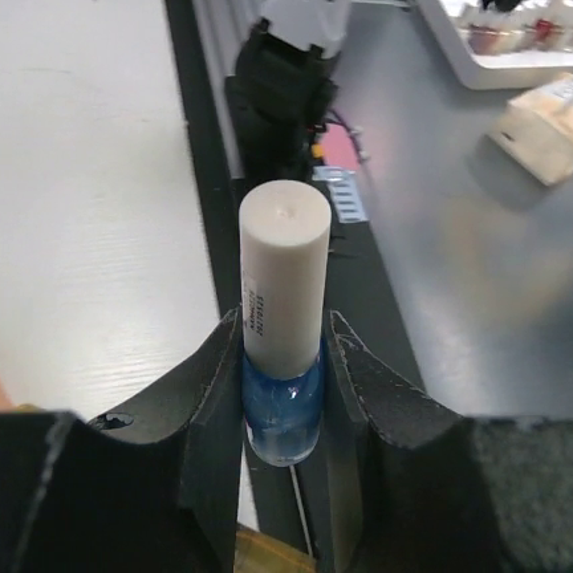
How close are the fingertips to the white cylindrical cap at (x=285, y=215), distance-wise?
0.070 m

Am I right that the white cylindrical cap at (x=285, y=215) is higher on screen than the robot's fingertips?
yes

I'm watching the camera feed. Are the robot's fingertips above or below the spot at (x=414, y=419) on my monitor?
above

